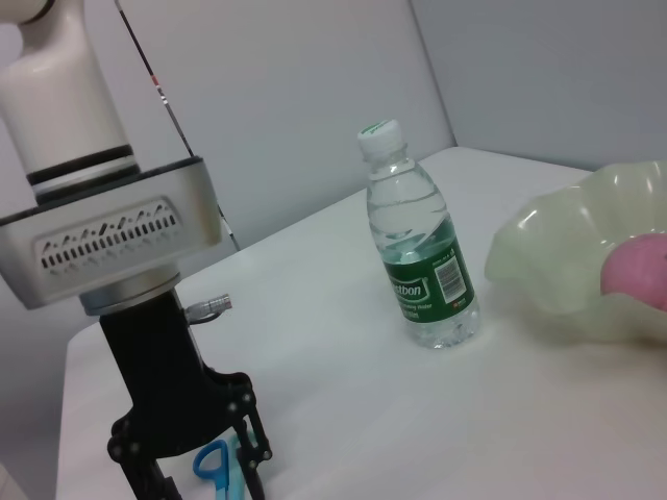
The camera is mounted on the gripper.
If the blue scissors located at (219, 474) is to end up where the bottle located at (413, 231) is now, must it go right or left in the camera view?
right
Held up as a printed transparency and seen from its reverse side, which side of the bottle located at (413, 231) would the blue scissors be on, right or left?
right
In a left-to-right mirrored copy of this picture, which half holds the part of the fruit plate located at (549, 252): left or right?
left
